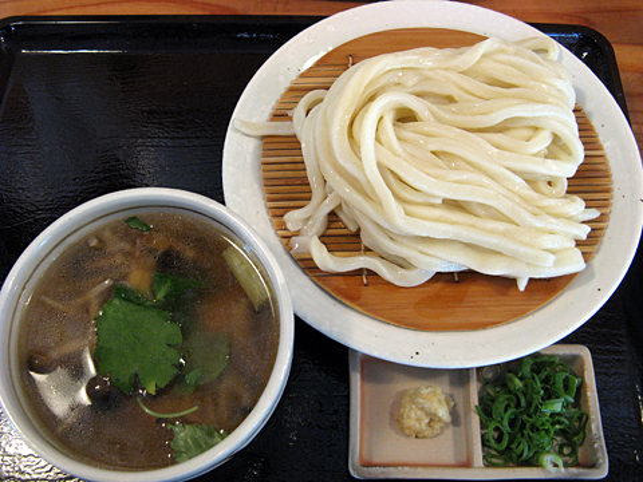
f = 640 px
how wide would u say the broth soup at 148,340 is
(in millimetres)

121 mm

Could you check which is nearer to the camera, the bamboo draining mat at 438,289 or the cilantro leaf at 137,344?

the cilantro leaf

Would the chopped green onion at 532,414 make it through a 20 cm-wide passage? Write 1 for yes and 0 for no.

1

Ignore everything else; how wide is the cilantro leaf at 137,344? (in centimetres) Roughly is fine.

5 cm

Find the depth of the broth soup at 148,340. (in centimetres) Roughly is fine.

29 cm

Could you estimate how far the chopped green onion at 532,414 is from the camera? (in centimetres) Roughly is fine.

38 cm

